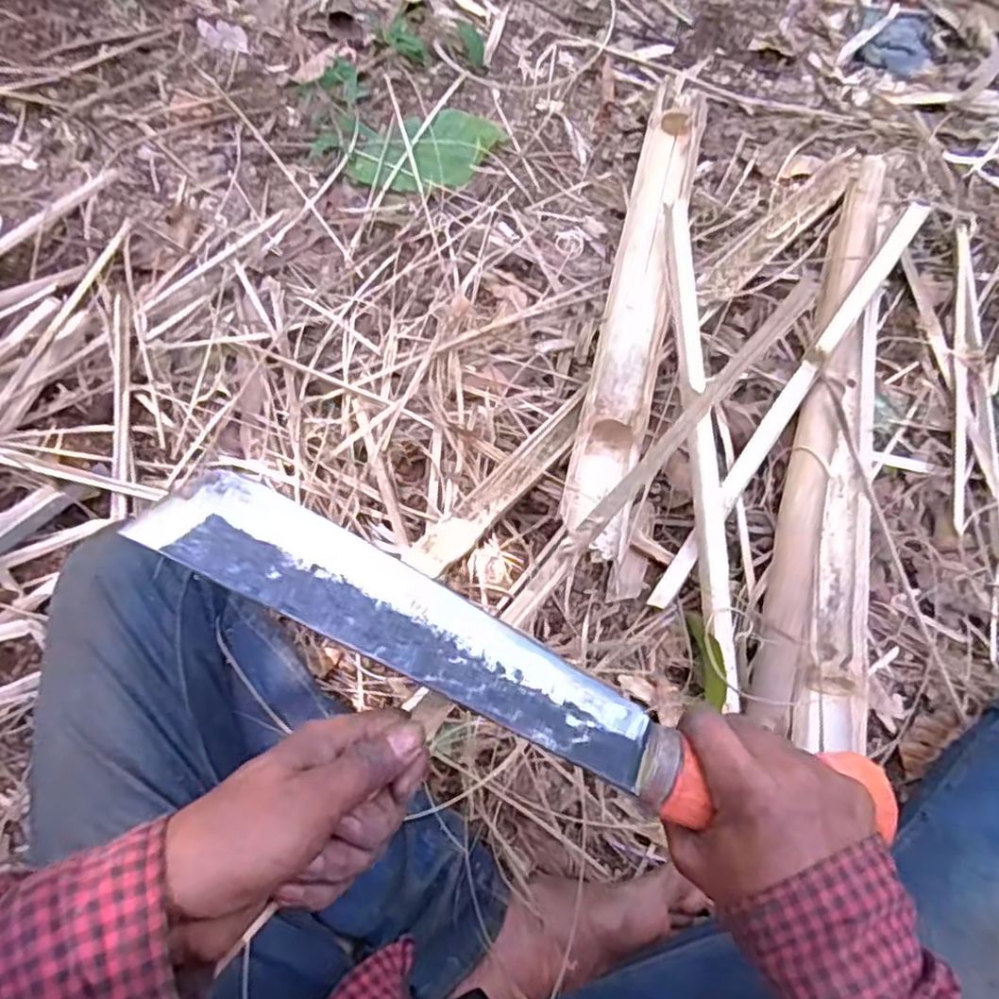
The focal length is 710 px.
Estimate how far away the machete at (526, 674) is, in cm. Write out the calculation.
Edge pixels: (155, 504), (892, 839)
Real size ≈ 37.2 cm
Apparent size = √((892 - 155)² + (839 - 504)²) = 810 px
Depth = focal length × real size / apparent size = 710 × 37.2 / 810 = 32.6 cm
